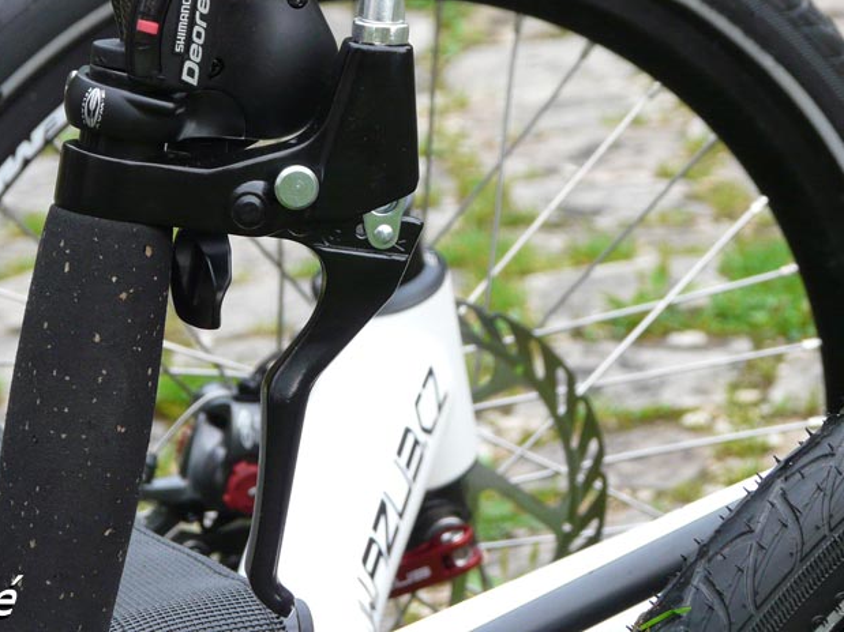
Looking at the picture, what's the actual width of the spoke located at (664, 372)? 0.2 cm
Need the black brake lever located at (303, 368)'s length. 10.9 cm
